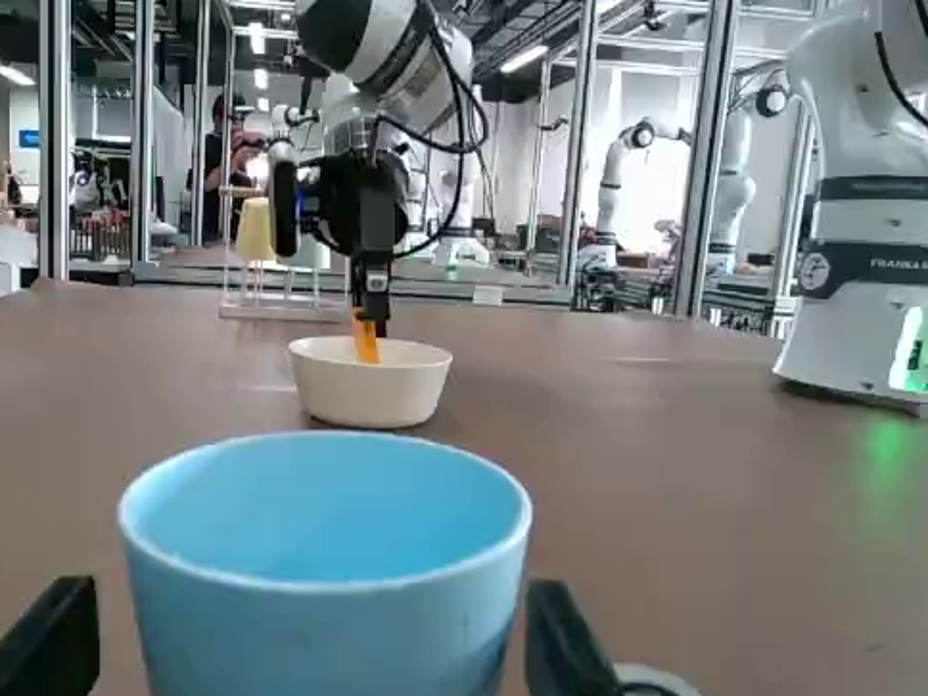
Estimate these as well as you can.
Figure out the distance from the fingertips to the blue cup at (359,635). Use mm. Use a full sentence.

The gap from the gripper tips to the blue cup at (359,635) is around 50 millimeters.

